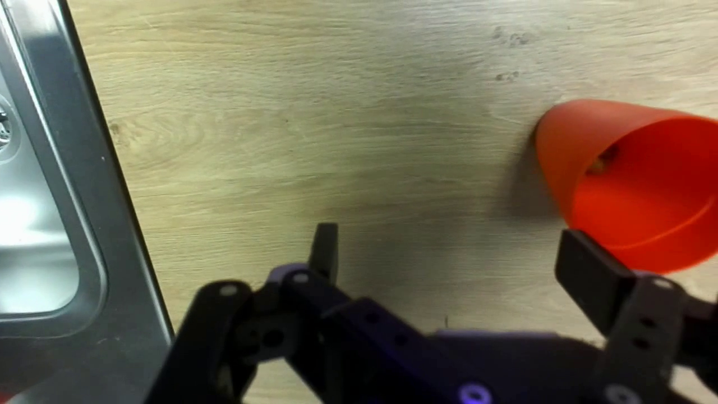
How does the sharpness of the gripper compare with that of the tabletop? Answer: The gripper looks blurry, while the tabletop is in clearer focus.
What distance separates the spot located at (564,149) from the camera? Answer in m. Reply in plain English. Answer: 0.240 m.
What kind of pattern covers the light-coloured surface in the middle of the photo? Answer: Wood grain
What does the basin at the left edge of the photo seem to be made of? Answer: Shiny metal, likely stainless steel
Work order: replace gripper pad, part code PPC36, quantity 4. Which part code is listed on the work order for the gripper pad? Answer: The part code listed is PPC36.
